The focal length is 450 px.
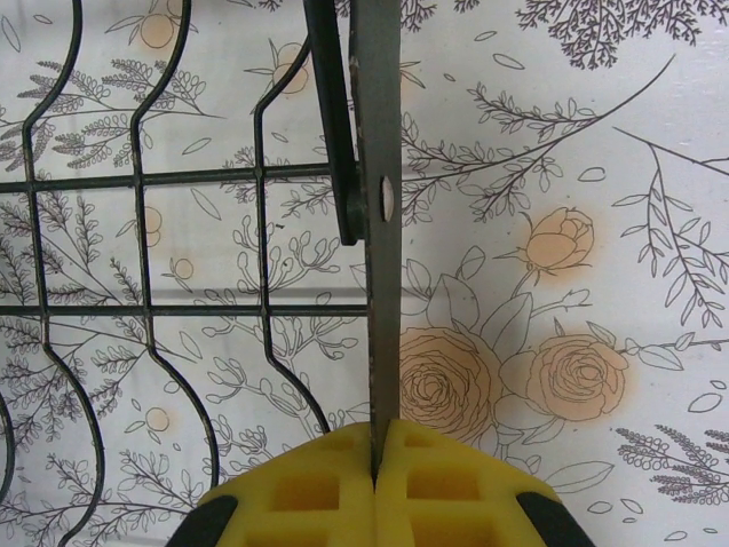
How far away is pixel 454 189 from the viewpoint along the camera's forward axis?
0.129 meters

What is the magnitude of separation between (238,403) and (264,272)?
0.045 meters

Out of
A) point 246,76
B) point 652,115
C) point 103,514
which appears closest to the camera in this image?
point 652,115

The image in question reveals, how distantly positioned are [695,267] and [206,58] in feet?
0.509

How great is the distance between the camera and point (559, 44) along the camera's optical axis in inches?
4.71

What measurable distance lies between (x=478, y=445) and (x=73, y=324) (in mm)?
145

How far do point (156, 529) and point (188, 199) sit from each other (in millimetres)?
120

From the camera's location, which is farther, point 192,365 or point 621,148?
point 192,365

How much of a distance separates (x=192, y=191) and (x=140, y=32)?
0.054 m

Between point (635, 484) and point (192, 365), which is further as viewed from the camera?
point (192, 365)

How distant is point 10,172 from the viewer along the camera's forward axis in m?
0.158

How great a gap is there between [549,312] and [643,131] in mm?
55

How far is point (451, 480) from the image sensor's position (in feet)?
0.234

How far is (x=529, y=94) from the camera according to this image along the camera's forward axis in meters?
0.122

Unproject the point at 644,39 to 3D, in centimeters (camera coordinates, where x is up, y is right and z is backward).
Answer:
(6.2, 7.4, -11.5)

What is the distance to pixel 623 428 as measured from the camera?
127 mm

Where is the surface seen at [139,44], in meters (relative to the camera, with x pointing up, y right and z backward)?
(0.074, -0.073, -0.143)

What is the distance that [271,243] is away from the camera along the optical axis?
14.1 cm

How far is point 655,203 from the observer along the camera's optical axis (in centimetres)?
11.9

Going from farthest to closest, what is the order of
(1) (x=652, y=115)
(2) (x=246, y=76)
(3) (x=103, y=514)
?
1. (3) (x=103, y=514)
2. (2) (x=246, y=76)
3. (1) (x=652, y=115)

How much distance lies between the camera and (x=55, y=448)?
167 millimetres

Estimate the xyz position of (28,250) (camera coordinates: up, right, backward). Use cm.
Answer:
(0.8, -12.1, -16.0)
